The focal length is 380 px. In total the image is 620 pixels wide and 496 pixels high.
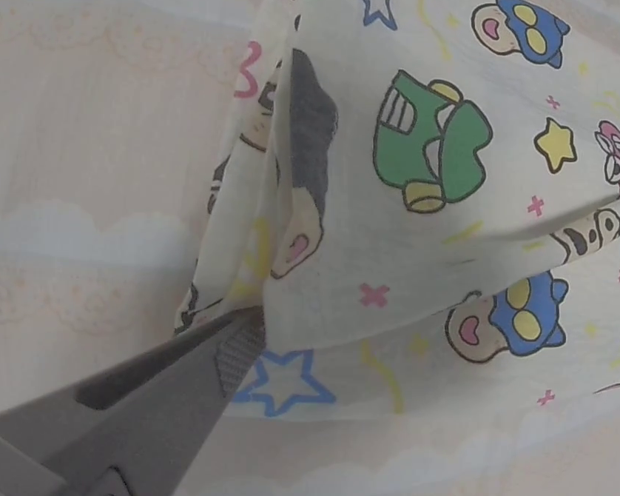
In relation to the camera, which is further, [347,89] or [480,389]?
[480,389]

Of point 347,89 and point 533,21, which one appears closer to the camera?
point 347,89

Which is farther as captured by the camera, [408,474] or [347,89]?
[408,474]

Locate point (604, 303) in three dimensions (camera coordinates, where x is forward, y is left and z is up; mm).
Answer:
(145, -129, -34)

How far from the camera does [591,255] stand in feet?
0.469

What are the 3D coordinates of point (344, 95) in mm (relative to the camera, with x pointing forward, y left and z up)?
(109, -9, 44)

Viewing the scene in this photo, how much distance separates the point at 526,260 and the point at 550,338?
0.156 feet

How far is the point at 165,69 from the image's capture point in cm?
11.2

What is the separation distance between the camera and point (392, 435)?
12.9 centimetres

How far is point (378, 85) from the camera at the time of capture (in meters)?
0.113

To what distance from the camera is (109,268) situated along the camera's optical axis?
4.40 inches

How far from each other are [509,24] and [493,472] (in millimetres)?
191

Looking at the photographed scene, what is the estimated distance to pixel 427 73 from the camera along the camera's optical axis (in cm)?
11.9

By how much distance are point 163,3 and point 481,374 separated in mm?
167

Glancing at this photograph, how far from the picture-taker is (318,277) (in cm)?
11.1

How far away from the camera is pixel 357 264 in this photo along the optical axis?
0.114 meters

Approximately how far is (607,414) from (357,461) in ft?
0.421

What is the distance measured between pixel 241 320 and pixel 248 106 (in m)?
0.063

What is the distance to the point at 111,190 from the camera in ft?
0.365

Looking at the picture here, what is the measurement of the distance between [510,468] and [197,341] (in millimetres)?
133

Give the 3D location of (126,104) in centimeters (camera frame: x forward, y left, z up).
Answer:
(11.1, 5.7, 3.8)
